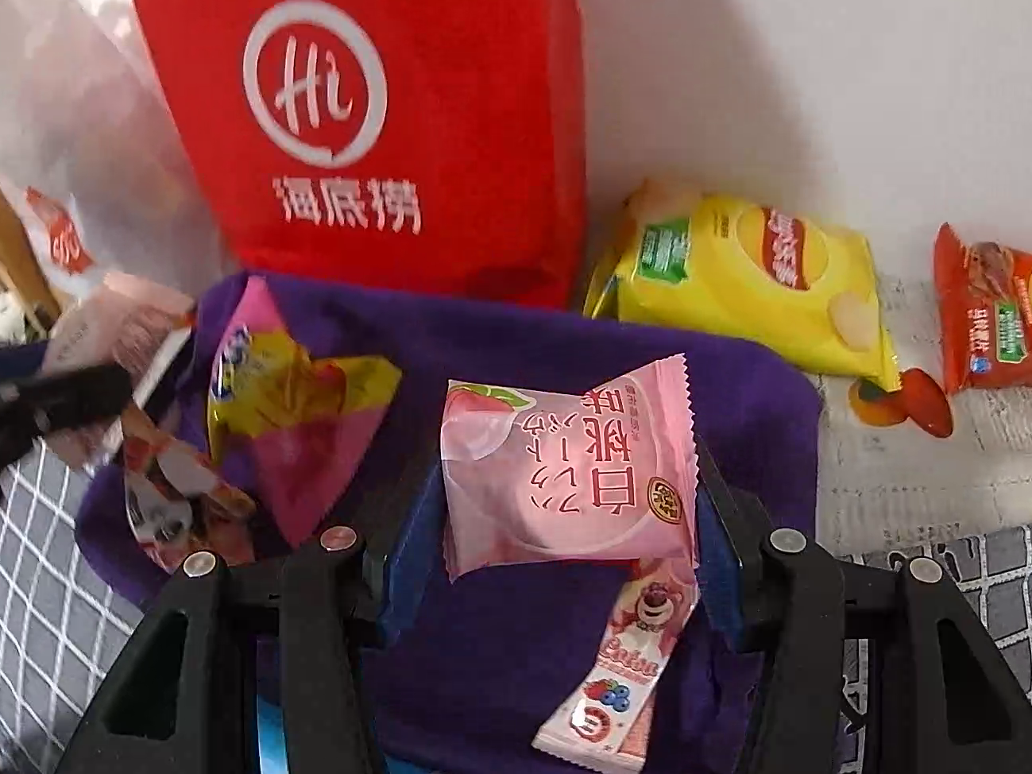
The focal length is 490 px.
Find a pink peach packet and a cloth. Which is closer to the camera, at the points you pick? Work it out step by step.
Pink peach packet: at (546, 476), depth ~ 10.2 cm
Cloth: at (498, 645), depth ~ 16.4 cm
Depths: 10.2 < 16.4
Closer: pink peach packet
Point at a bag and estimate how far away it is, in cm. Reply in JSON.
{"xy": [357, 10], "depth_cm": 14.9}
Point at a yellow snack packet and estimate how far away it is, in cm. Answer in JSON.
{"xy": [719, 265], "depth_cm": 25.5}
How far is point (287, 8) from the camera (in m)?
0.15
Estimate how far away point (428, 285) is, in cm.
25.4
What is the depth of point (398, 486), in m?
0.09
